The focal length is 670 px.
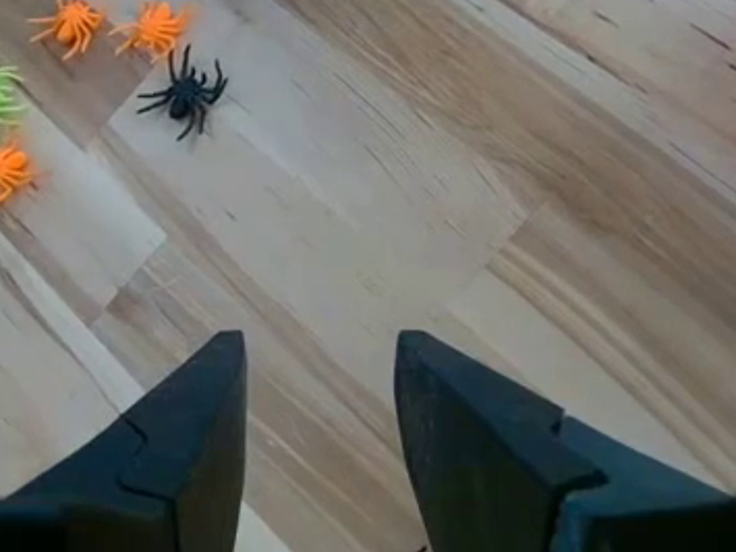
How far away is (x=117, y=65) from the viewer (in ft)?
0.80

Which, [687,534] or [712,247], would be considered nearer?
[687,534]

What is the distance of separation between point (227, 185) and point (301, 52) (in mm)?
54

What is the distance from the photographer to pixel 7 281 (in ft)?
0.78

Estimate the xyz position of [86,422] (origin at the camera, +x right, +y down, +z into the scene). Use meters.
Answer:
(-0.098, 0.051, 0.225)

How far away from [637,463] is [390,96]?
17.7 centimetres

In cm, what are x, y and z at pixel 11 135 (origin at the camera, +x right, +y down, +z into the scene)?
(-14.0, -5.5, 24.5)

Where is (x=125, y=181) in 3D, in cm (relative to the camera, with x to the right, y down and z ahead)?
(-8.9, -3.4, 23.6)

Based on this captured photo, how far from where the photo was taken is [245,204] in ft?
0.75

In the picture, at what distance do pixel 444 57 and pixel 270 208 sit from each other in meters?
0.08

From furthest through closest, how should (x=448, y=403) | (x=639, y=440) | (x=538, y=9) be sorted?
1. (x=538, y=9)
2. (x=639, y=440)
3. (x=448, y=403)

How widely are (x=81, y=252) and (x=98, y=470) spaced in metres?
0.19

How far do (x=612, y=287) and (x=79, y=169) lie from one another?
18.6 cm

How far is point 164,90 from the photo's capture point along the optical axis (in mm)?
239

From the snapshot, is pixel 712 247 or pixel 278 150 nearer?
pixel 712 247

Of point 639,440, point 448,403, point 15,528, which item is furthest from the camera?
point 639,440

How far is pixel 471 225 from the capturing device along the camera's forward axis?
0.22 metres

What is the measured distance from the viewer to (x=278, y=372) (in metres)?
0.22

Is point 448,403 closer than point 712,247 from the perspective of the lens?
Yes

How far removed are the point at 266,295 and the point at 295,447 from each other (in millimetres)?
50

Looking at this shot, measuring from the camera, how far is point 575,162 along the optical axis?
21.8 centimetres

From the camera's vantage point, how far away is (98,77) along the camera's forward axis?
0.24 m

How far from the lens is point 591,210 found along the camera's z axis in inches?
8.47
